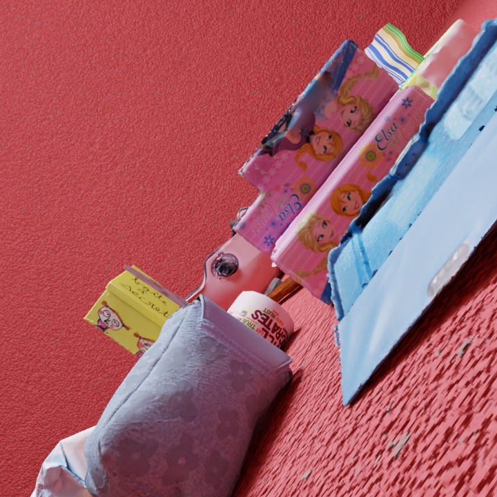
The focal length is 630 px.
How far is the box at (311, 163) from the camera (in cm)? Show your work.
Edge pixels: (371, 59), (234, 242)
Real span ≈ 22.9 cm
Apparent span = √((371 - 234)² + (242 - 59)²) = 229 px
Distance = focal length · real span / apparent span = 630 · 22.9 / 229 = 63.0 cm
